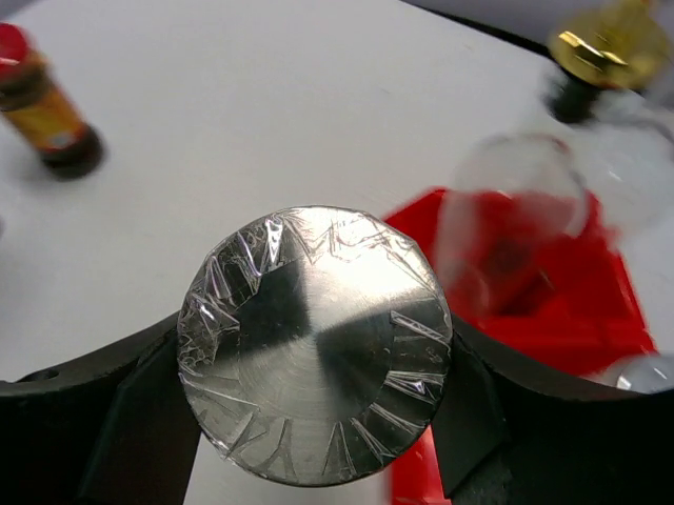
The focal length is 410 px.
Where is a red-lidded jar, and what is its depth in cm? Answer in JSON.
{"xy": [34, 104], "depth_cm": 35.5}
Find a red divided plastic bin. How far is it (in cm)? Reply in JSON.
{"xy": [586, 325], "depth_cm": 29.2}
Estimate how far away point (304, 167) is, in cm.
44.8
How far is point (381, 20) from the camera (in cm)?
56.3
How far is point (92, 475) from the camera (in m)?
0.071
